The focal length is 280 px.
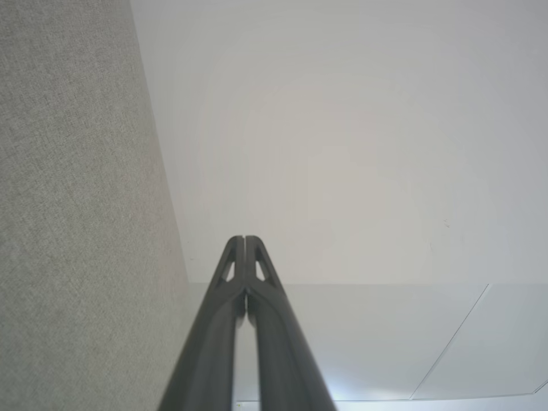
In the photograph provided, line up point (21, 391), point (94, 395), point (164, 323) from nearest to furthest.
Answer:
point (21, 391) → point (94, 395) → point (164, 323)

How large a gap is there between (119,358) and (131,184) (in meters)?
0.16

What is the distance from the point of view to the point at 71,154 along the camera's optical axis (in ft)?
0.59

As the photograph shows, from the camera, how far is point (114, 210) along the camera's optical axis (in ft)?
0.77

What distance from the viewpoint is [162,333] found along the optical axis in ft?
1.09

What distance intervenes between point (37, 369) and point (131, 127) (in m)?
0.22

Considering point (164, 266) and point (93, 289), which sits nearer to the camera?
point (93, 289)

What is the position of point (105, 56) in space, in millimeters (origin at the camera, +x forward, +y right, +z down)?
(229, -149, -133)

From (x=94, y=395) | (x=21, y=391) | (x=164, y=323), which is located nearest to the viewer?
(x=21, y=391)

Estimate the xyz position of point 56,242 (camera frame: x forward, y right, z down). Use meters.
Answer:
(0.167, -0.140, 0.024)

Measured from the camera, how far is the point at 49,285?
162 millimetres

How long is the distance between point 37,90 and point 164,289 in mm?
265

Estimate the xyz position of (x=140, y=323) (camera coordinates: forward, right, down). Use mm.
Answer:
(276, -136, 121)

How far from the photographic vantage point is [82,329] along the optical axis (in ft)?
0.62

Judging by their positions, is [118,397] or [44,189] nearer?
[44,189]

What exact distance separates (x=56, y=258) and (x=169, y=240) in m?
0.20

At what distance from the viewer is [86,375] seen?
193 mm

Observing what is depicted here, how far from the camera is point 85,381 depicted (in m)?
0.19

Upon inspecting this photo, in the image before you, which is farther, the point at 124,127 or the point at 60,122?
the point at 124,127

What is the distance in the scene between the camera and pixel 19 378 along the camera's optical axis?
140 mm

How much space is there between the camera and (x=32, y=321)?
149 mm

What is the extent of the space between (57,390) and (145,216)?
0.558 feet

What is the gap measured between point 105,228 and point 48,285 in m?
0.07
